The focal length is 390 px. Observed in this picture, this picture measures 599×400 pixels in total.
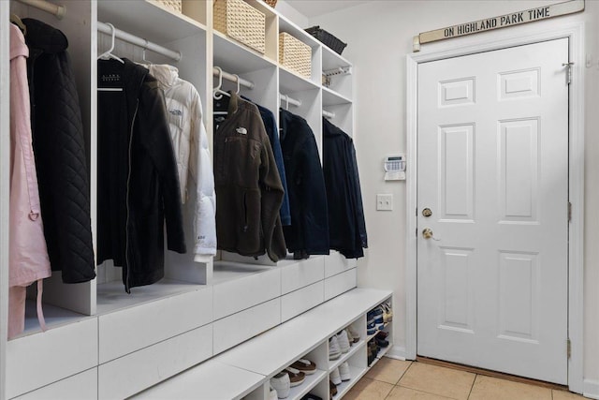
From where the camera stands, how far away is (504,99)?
256cm

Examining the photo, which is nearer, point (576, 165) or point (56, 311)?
point (56, 311)

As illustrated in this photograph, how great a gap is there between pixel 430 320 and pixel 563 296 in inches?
33.3

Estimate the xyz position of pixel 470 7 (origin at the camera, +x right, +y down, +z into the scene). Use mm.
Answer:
(1166, -1317, 2648)

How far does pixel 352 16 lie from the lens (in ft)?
10.0

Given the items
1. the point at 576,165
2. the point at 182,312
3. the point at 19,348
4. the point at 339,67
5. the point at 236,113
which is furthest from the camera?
the point at 339,67

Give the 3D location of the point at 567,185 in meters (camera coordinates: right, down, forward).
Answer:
(1.64, -0.09, 2.38)

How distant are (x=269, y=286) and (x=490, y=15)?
7.50 ft

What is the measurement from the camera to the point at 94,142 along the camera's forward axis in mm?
1260

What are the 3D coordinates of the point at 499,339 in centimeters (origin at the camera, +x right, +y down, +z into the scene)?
(133, 93, 258)

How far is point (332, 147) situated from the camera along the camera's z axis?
2.68 metres

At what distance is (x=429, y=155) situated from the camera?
2.79 m

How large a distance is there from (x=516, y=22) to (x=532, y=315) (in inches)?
74.2

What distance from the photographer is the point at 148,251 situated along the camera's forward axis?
1.41m

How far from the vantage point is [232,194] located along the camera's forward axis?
1879mm

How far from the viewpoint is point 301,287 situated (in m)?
2.27

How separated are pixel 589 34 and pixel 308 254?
2.13 meters

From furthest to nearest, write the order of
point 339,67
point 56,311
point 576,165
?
point 339,67 → point 576,165 → point 56,311

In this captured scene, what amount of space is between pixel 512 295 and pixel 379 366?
1019mm

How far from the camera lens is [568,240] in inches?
93.4

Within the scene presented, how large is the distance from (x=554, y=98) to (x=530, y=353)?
1619 millimetres

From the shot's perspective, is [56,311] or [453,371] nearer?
[56,311]
